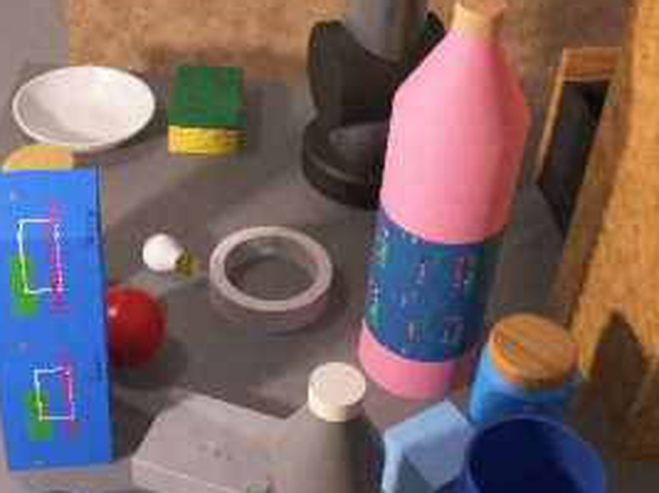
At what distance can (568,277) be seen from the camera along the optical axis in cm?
90.9

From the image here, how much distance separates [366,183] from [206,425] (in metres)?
0.291

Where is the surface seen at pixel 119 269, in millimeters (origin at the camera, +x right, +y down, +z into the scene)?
(-170, 19, 938)

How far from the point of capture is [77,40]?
1.400 m

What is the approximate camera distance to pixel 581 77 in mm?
961

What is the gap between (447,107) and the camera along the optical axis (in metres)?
0.703

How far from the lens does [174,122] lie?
103.4cm

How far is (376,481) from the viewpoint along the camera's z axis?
25.41 inches

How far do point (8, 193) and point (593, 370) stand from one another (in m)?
0.450

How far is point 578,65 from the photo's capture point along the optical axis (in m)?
0.951

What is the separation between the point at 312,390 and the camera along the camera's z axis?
615mm

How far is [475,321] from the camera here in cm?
82.6

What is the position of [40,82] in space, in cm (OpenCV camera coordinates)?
(-27.2, -15.4, 108.0)

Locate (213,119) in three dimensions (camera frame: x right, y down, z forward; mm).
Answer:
(-105, -115, 1041)
